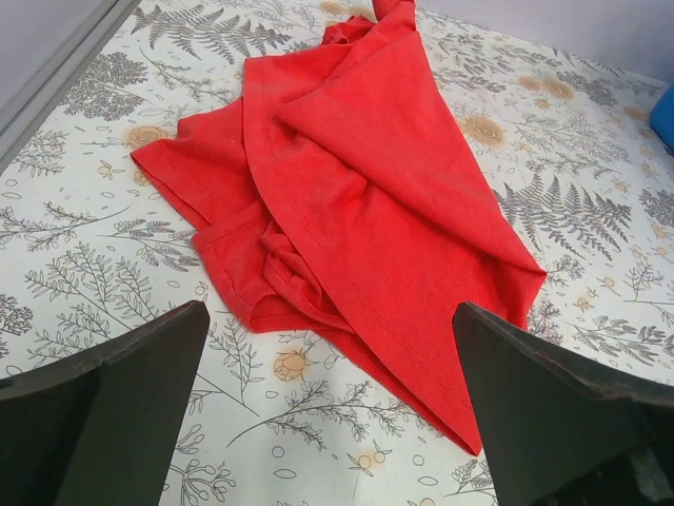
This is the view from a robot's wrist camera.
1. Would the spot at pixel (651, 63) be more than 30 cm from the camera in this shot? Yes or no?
yes
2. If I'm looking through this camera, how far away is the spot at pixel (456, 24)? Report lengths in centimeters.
~54.5 cm
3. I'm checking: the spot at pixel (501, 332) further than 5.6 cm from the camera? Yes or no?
yes
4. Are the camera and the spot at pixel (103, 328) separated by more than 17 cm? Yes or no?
yes
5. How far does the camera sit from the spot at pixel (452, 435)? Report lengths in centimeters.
~24.0 cm
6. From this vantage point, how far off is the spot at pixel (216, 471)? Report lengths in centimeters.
~20.5 cm
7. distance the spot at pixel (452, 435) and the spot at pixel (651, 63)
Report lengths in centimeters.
~63.6 cm
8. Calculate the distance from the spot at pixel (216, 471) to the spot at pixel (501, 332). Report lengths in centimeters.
~16.6 cm
